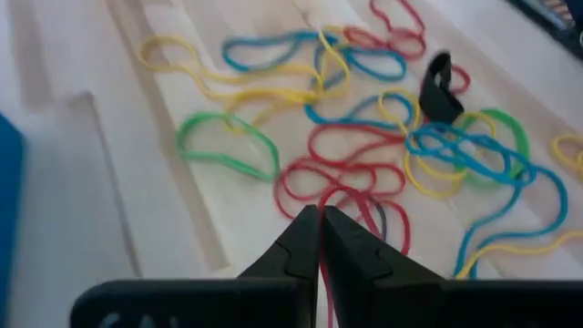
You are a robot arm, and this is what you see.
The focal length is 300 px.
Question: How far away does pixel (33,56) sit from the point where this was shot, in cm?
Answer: Around 22.1 centimetres.

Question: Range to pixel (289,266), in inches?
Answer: Around 2.5 inches.

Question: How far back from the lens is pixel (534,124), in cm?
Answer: Around 21.0 centimetres.

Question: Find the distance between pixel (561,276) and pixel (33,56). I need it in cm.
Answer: Around 38.0 centimetres.

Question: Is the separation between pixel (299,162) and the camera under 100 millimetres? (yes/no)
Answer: No.

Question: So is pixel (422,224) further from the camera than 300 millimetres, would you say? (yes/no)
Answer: No.

